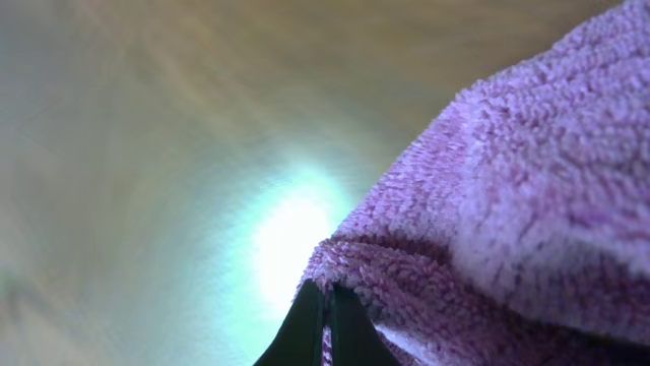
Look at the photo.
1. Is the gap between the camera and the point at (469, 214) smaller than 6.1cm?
No.
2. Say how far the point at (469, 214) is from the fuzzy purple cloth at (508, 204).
It's about 1.1cm.
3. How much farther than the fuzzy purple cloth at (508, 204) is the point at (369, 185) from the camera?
2.4cm, approximately.
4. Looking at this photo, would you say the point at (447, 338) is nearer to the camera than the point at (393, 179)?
Yes.
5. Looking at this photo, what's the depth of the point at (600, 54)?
Maybe 8.9cm.
